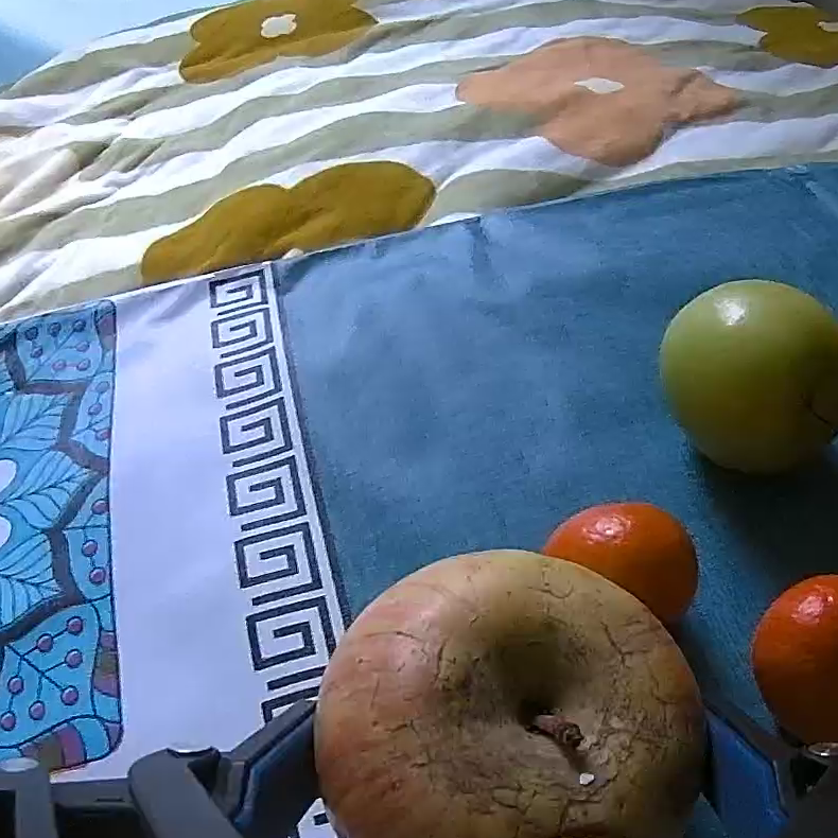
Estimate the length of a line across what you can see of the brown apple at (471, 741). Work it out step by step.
Actual size: about 6.2 cm
Edge pixels: (315, 741), (703, 741)
Size in pixels = 703 - 315 = 388 px
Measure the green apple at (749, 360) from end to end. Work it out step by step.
Actual size: about 5.2 cm
Edge pixels: (704, 292), (813, 455)
Size in pixels = sqrt((813 - 704)^2 + (455 - 292)^2) = 196 px
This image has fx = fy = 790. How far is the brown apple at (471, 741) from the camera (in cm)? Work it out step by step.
Distance = focal length * actual size / size in pixels = 790 * 6.2 / 388 = 12.6 cm
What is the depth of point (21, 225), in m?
0.645
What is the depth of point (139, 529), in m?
0.212
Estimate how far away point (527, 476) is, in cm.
22.3
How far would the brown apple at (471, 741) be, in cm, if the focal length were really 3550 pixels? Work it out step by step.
Distance = focal length * actual size / size in pixels = 3550 * 6.2 / 388 = 56.7 cm
